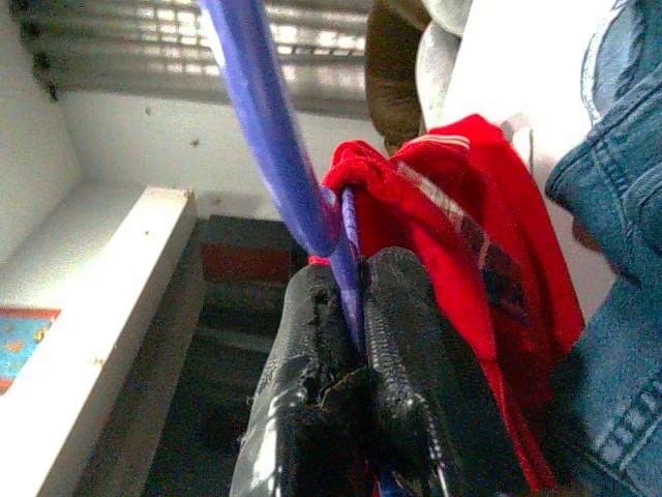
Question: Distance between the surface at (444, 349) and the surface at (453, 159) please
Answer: 16 cm

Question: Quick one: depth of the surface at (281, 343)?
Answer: 7 cm

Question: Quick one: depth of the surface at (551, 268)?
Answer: 20 cm

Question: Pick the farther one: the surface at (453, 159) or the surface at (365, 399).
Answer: the surface at (453, 159)

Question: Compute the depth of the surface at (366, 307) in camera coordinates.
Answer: 7 cm

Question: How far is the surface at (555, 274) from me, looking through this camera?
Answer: 20 cm

